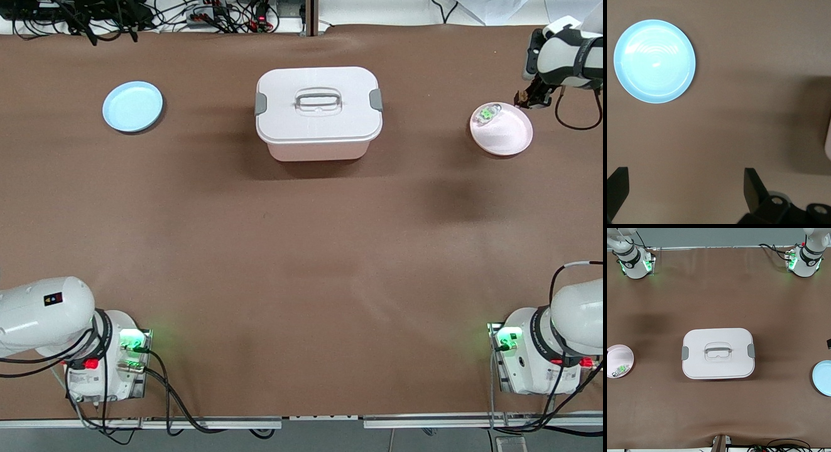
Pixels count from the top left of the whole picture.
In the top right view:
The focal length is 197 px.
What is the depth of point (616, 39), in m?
0.448
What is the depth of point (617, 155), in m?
0.515
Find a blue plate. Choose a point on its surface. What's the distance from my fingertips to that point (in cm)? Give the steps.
Where the fingertips would meet: pixel (686, 178), depth ≈ 16.4 cm
Blue plate: pixel (655, 60), depth ≈ 45.4 cm
Forward = object depth - fingertip depth = 45.4 - 16.4 = 29.0 cm
Right of the fingertips ≈ -9.0 cm
Down from the fingertips ≈ -16.4 cm
Distance = sqrt(forward^2 + right^2 + down^2) = sqrt(29.0^2 + (-9.0)^2 + (-16.4)^2) = 34.5 cm
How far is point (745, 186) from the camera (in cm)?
14.6
